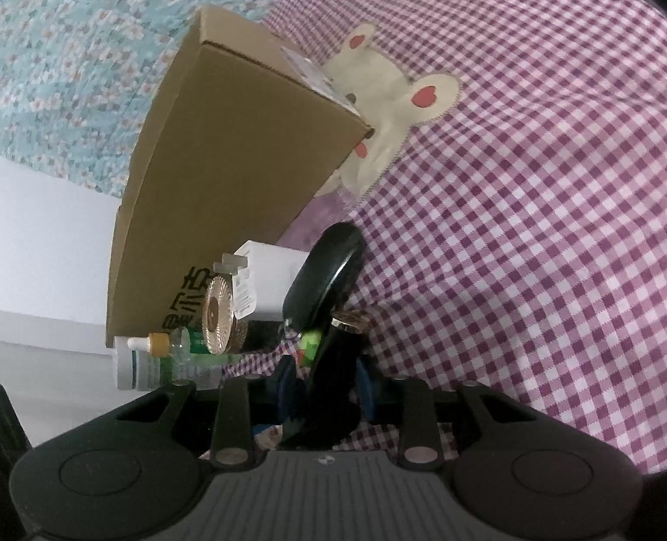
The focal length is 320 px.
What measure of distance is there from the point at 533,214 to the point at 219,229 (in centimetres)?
18.3

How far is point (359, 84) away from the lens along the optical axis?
200 mm

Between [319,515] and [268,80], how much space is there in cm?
16.6

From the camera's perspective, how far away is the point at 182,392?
78 mm

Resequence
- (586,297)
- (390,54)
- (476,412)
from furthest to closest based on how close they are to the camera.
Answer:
1. (390,54)
2. (586,297)
3. (476,412)

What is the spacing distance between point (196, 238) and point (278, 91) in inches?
4.46

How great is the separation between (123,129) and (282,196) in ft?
3.194

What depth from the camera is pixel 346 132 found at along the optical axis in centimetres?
18.1

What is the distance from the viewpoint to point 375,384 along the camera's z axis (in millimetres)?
97

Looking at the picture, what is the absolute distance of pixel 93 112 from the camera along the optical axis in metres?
0.709

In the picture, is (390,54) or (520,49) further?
(390,54)

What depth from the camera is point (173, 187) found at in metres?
0.166

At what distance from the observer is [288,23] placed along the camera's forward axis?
310 mm

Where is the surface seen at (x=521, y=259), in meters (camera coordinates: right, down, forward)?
(0.073, -0.005, 0.112)

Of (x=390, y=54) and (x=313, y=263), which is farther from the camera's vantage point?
(x=390, y=54)

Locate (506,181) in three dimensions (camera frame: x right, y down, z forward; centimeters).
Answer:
(7.3, -3.8, 12.0)

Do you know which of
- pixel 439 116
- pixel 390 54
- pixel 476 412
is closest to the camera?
pixel 476 412

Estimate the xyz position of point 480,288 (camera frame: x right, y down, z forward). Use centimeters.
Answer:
(6.0, 0.7, 12.4)

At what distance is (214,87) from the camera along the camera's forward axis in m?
0.130

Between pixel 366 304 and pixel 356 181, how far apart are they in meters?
0.073

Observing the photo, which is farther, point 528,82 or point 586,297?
point 528,82

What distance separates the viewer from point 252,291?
0.170m

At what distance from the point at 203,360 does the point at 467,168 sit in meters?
0.233
